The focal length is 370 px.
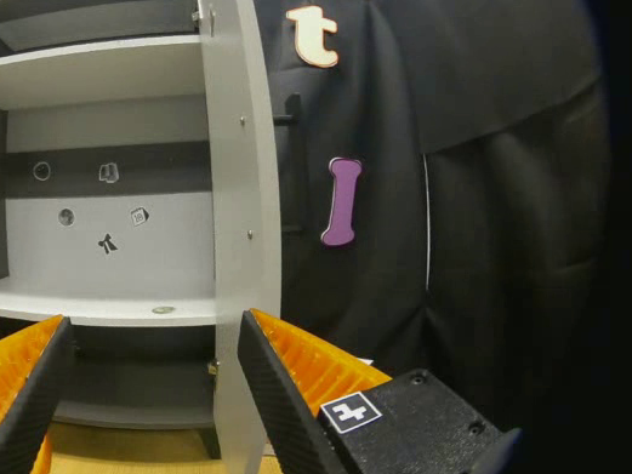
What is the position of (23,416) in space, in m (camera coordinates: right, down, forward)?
(-0.068, 0.061, 0.064)

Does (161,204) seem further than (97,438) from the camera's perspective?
Yes

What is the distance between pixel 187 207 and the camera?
0.712 meters

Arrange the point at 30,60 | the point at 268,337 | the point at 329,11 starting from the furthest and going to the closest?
1. the point at 329,11
2. the point at 30,60
3. the point at 268,337

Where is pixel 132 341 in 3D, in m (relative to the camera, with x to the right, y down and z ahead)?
(-0.360, 0.262, 0.679)

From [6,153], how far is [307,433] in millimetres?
856

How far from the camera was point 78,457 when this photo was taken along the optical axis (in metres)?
0.402

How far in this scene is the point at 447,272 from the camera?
1080 mm

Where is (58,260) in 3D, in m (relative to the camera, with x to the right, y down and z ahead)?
(-0.533, 0.070, 0.639)

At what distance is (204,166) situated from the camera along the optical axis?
71.2 cm

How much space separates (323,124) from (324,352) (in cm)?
94.8

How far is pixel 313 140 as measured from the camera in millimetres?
981

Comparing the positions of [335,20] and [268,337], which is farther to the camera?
[335,20]

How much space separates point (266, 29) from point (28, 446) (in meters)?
1.123

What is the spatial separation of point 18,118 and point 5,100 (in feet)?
0.319

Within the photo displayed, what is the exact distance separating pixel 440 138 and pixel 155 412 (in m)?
1.045

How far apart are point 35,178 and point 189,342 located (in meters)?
0.530

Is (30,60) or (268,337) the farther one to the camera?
(30,60)

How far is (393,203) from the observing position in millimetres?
1098

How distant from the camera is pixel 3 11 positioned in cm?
35.8

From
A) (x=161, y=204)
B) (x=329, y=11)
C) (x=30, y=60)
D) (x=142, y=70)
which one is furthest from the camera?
(x=329, y=11)

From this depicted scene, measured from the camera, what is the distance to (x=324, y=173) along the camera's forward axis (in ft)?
3.298

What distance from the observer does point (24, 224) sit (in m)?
0.605
